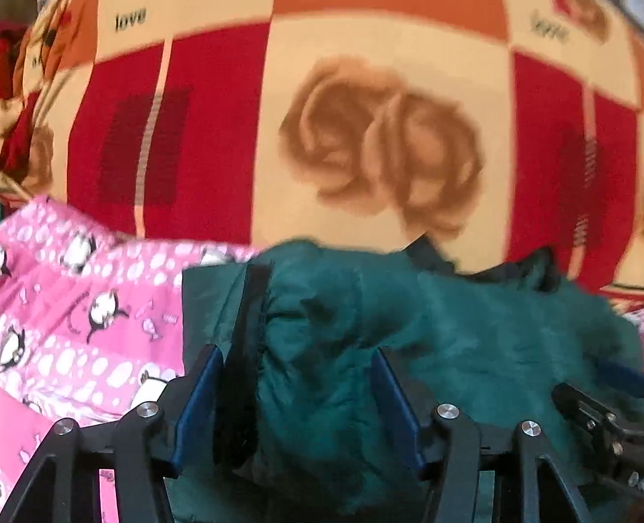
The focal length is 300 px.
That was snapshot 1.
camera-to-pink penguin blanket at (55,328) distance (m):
0.192
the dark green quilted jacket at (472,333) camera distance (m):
0.162
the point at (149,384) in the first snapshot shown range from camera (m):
0.167
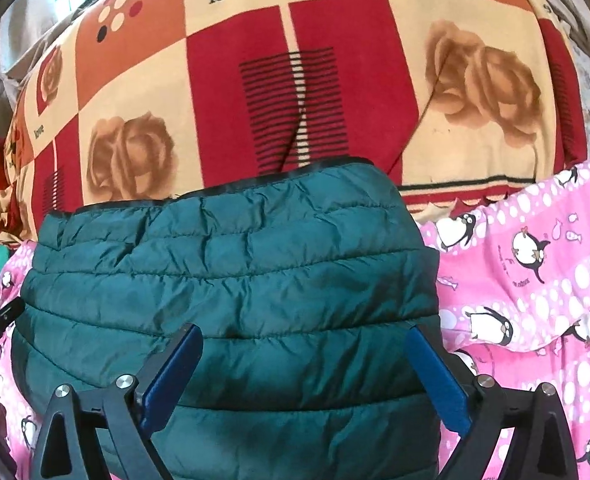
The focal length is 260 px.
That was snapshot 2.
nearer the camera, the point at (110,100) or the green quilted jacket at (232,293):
green quilted jacket at (232,293)
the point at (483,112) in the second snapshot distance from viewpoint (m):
0.226
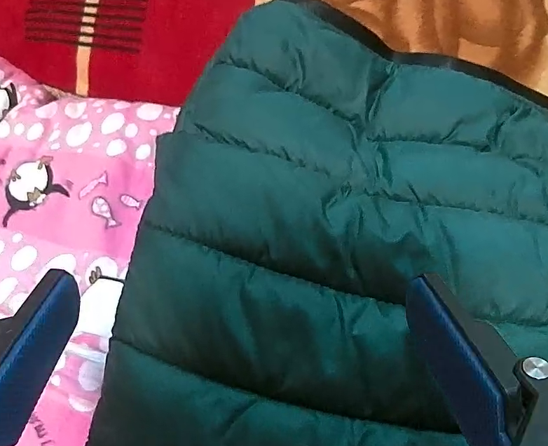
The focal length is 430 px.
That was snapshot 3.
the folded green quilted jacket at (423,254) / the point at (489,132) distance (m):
0.079
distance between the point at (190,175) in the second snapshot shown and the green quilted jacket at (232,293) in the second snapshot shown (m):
0.203
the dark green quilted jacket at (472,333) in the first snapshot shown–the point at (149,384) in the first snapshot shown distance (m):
0.210
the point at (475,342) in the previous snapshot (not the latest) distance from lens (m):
0.169
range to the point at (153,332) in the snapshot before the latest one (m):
0.136
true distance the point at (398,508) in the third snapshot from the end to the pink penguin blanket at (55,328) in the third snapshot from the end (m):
0.296
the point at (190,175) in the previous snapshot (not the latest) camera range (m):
0.295
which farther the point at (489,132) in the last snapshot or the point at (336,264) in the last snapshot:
point at (489,132) in the last snapshot
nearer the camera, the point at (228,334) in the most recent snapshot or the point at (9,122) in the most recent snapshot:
point at (228,334) in the most recent snapshot
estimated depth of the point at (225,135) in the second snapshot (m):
0.276
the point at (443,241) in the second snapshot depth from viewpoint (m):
0.240
